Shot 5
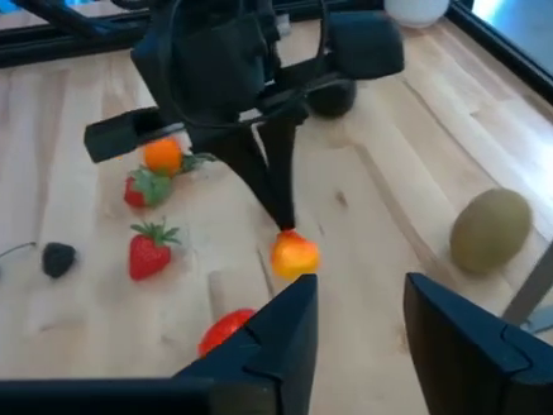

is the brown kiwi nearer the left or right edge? Right.
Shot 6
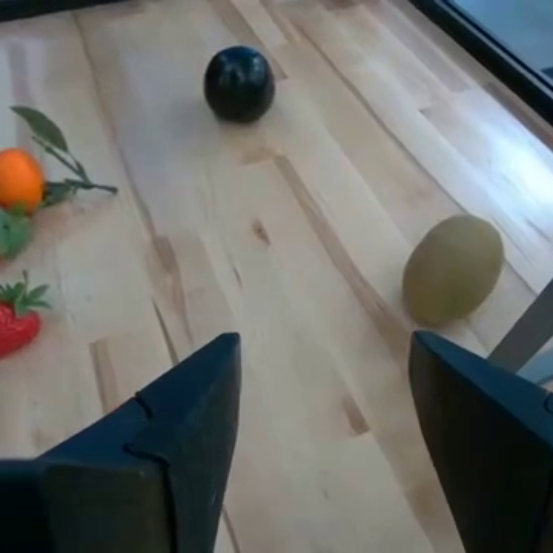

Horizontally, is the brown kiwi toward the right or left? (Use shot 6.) Right.
